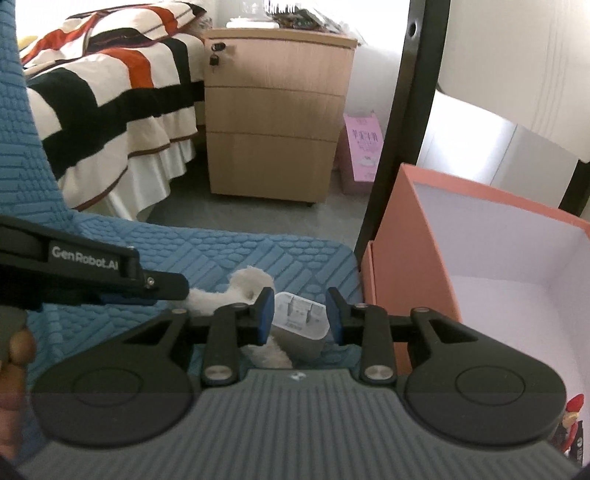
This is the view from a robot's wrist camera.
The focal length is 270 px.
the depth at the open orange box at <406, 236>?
18.0 cm.
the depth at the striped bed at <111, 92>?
37.2 cm.
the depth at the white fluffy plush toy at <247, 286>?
17.1 cm.
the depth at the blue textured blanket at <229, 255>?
26.2 cm.
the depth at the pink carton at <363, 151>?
106.9 cm.
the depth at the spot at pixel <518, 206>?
21.2 cm.
